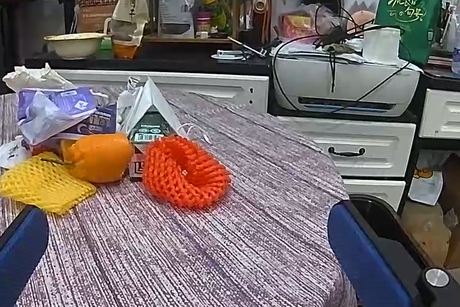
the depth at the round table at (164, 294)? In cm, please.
22.6 cm
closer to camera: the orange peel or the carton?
the orange peel
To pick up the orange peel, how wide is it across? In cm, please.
5.3 cm
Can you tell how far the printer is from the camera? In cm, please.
82.2 cm
